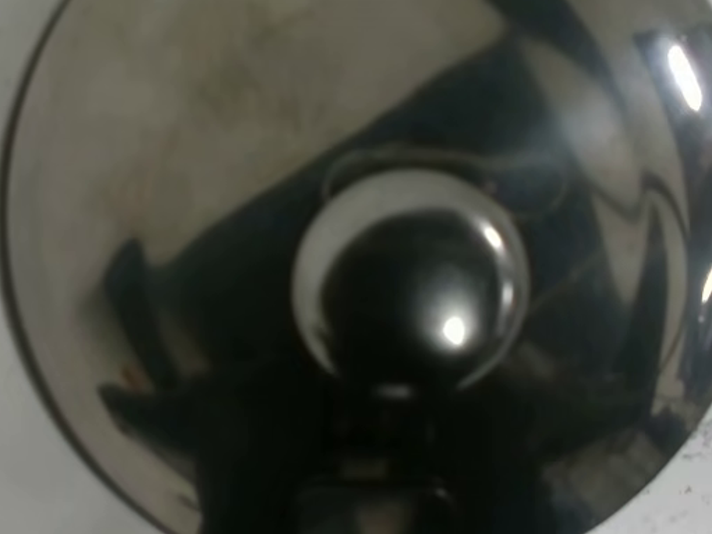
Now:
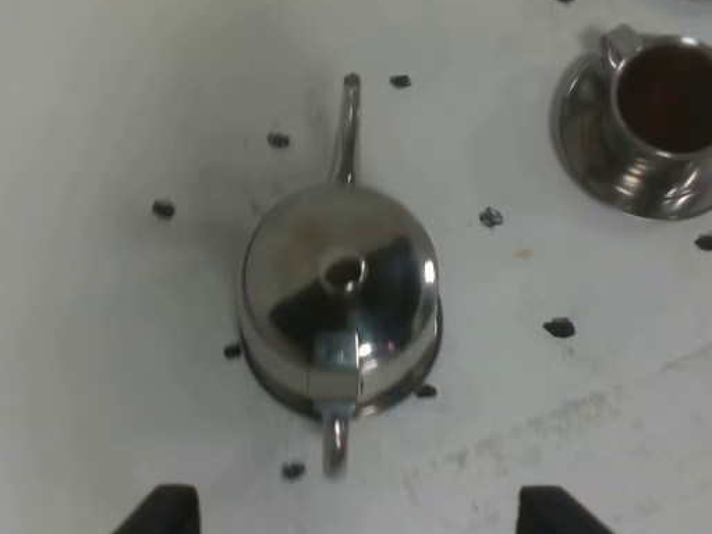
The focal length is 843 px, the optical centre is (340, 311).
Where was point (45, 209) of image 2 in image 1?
out of view
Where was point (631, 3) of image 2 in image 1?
out of view
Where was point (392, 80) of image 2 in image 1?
out of view
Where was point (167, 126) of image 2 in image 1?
out of view
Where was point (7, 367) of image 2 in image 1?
out of view
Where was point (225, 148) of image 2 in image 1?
out of view
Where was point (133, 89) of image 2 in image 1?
out of view
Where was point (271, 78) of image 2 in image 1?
out of view
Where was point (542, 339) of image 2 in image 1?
out of view
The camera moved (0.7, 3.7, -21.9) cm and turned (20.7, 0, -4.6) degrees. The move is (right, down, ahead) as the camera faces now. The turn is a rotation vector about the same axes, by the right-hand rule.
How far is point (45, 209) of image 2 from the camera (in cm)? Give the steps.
Match in image 1: out of view, so can't triangulate
Depth ≈ 41.1 cm
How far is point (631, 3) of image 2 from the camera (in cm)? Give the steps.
Match in image 1: out of view, so can't triangulate
Depth ≈ 42.8 cm
